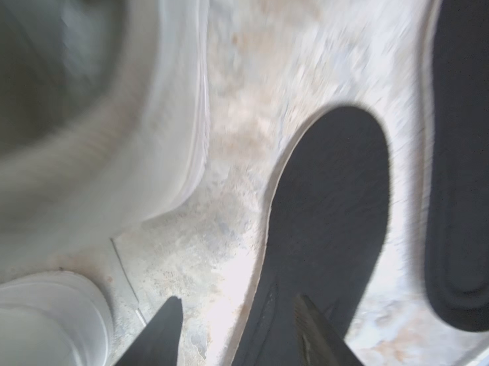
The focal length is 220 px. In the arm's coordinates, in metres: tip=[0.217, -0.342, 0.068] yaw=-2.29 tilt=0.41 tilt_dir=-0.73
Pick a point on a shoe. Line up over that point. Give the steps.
Shoe: pixel (40, 319)
Spot straight below the gripper: (239, 251)
Gap right in the picture ≈ -0.109 m
Gap up in the picture ≈ -0.024 m
Picture right, in the arm's axes = (cos(yaw), sin(yaw)) = (cos(-2.29), sin(-2.29)) = (-0.659, -0.752)
Picture up, in the arm's axes = (-sin(yaw), cos(yaw)) = (0.752, -0.659)
Move = gap right × picture right + gap up × picture up = -0.109 × (-0.659, -0.752) + (-0.024) × (0.752, -0.659) = (0.054, 0.098) m
Target = tip + move = (0.217, -0.342) + (0.054, 0.098) = (0.271, -0.244) m
Distance to move = √(0.054² + 0.098²) = 0.112 m
Lined up before moving (within 0.02 m)? 0.112 ≥ 0.02, so no
